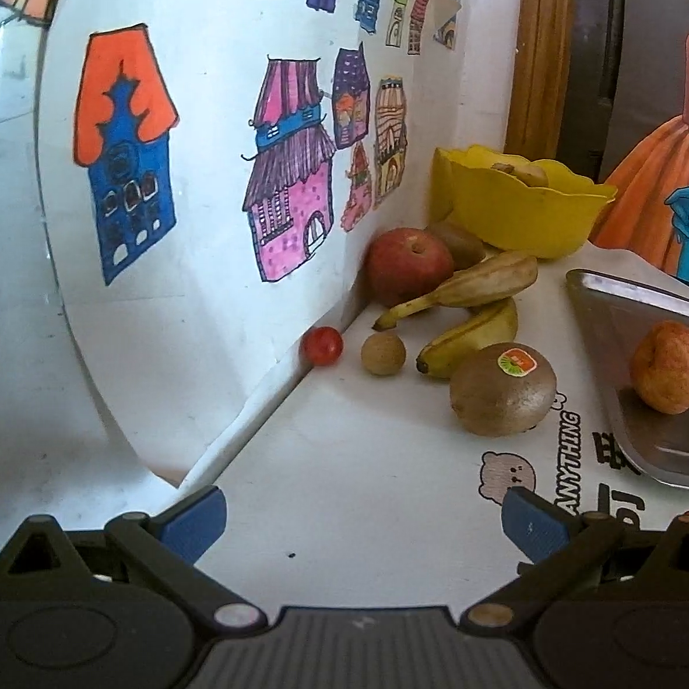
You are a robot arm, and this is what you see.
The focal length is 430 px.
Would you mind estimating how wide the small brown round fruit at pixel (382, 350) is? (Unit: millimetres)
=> approx. 29 millimetres
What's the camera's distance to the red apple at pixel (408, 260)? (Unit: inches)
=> approx. 12.6 inches
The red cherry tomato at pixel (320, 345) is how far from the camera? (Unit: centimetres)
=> approx. 27.6 centimetres
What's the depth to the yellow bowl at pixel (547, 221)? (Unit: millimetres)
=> approx. 409 millimetres
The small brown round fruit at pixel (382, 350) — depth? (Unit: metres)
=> approx. 0.276 metres
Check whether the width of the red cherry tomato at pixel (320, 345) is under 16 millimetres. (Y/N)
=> N
